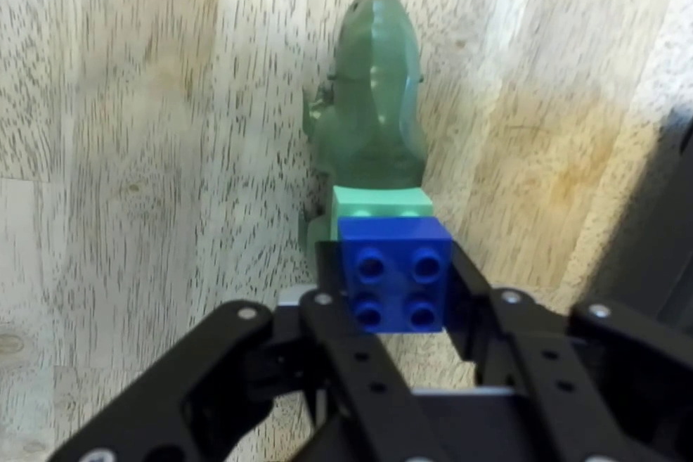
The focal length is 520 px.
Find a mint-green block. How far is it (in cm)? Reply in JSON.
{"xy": [406, 202], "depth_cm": 17.4}
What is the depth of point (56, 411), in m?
0.273
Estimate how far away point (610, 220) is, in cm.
26.4
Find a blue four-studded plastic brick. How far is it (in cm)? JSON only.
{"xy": [396, 248], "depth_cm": 14.7}
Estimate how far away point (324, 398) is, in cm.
10.4
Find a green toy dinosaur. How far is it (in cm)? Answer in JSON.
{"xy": [363, 129], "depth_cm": 17.9}
